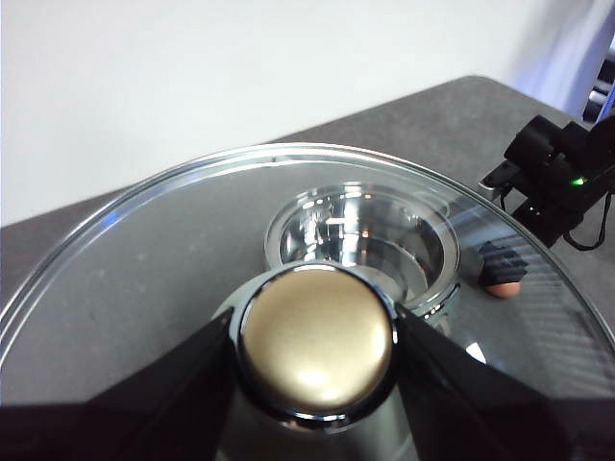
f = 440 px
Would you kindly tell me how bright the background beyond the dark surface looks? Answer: Very bright, almost white.
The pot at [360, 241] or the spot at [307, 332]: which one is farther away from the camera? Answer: pot at [360, 241]
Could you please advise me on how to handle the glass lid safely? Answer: Please hold it firmly by its central knob and set it down gently, as glass can chip or break.
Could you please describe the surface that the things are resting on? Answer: They are resting on a plain, dark grey surface, with a pale area beyond its edge.
